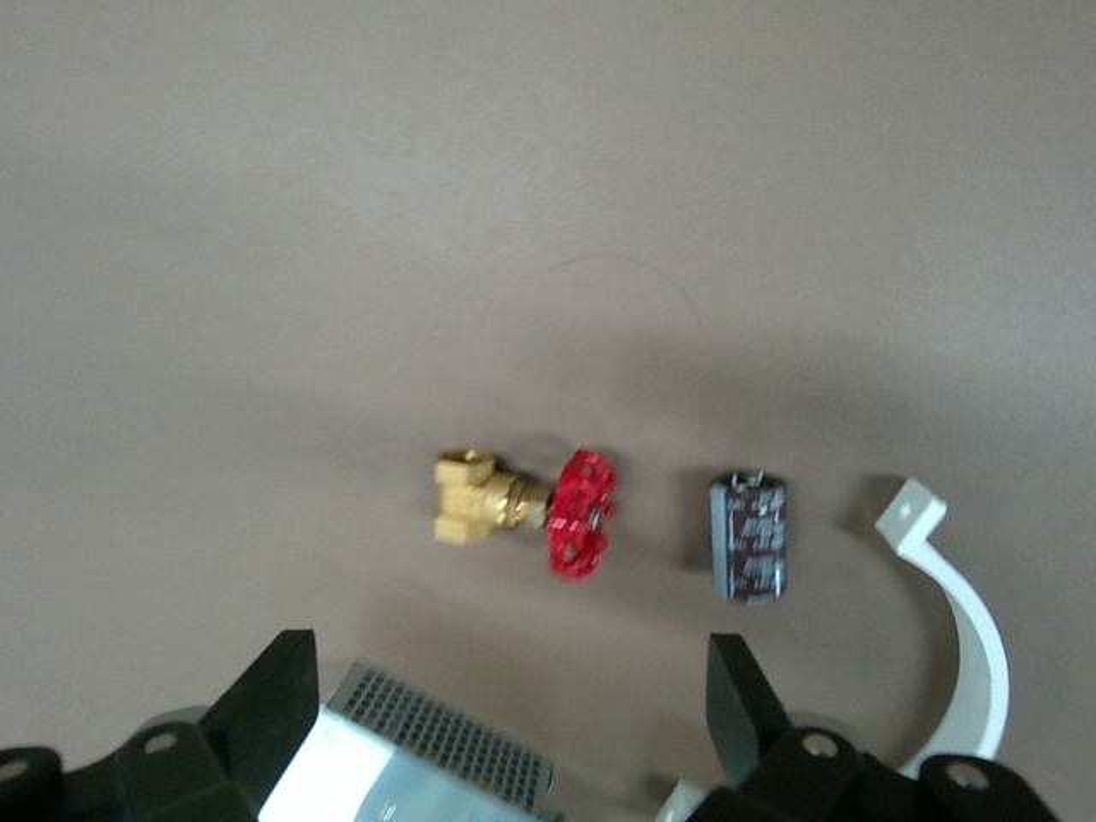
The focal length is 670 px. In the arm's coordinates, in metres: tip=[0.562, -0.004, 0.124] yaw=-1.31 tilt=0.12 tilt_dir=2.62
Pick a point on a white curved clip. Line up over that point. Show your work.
White curved clip: at (971, 726)
Going straight down, the gripper lands at: (544, 547)
Error right in the picture ≈ 0.174 m
Error up in the picture ≈ -0.089 m
Picture right, in the arm's axes = (cos(yaw), sin(yaw)) = (cos(-1.31), sin(-1.31)) = (0.258, -0.966)
Picture up, in the arm's axes = (-sin(yaw), cos(yaw)) = (0.966, 0.258)
Move = error right × picture right + error up × picture up = 0.174 × (0.258, -0.966) + (-0.089) × (0.966, 0.258) = (-0.041, -0.191) m
Target = tip + move = (0.562, -0.004) + (-0.041, -0.191) = (0.521, -0.195) m
Length of the move = √((-0.041)² + (-0.191)²) = 0.195 m
Lined up before the move (within 0.02 m)? 0.195 ≥ 0.02, so no
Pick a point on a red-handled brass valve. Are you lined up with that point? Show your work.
Red-handled brass valve: at (482, 497)
Going straight down, the gripper lands at: (544, 547)
Error right in the picture ≈ -0.028 m
Error up in the picture ≈ 0.013 m
Picture right, in the arm's axes = (cos(yaw), sin(yaw)) = (cos(-1.31), sin(-1.31)) = (0.258, -0.966)
Picture up, in the arm's axes = (-sin(yaw), cos(yaw)) = (0.966, 0.258)
Move = error right × picture right + error up × picture up = -0.028 × (0.258, -0.966) + 0.013 × (0.966, 0.258) = (0.005, 0.030) m
Target = tip + move = (0.562, -0.004) + (0.005, 0.030) = (0.567, 0.026) m
Length of the move = √(0.005² + 0.030²) = 0.030 m
Lined up (within 0.02 m)? 0.030 ≥ 0.02, so no
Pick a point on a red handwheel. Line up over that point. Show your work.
Red handwheel: at (579, 509)
Going straight down, the gripper lands at: (544, 547)
Error right in the picture ≈ 0.013 m
Error up in the picture ≈ 0.013 m
Picture right, in the arm's axes = (cos(yaw), sin(yaw)) = (cos(-1.31), sin(-1.31)) = (0.258, -0.966)
Picture up, in the arm's axes = (-sin(yaw), cos(yaw)) = (0.966, 0.258)
Move = error right × picture right + error up × picture up = 0.013 × (0.258, -0.966) + 0.013 × (0.966, 0.258) = (0.016, -0.009) m
Target = tip + move = (0.562, -0.004) + (0.016, -0.009) = (0.578, -0.013) m
Length of the move = √(0.016² + (-0.009)²) = 0.018 m
Lined up before the move (within 0.02 m)? 0.018 < 0.02, so yes
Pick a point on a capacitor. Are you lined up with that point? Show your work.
Capacitor: at (747, 497)
Going straight down, the gripper lands at: (544, 547)
Error right in the picture ≈ 0.077 m
Error up in the picture ≈ 0.014 m
Picture right, in the arm's axes = (cos(yaw), sin(yaw)) = (cos(-1.31), sin(-1.31)) = (0.258, -0.966)
Picture up, in the arm's axes = (-sin(yaw), cos(yaw)) = (0.966, 0.258)
Move = error right × picture right + error up × picture up = 0.077 × (0.258, -0.966) + 0.014 × (0.966, 0.258) = (0.033, -0.071) m
Target = tip + move = (0.562, -0.004) + (0.033, -0.071) = (0.595, -0.075) m
Length of the move = √(0.033² + (-0.071)²) = 0.078 m
Lined up (within 0.02 m)? 0.078 ≥ 0.02, so no
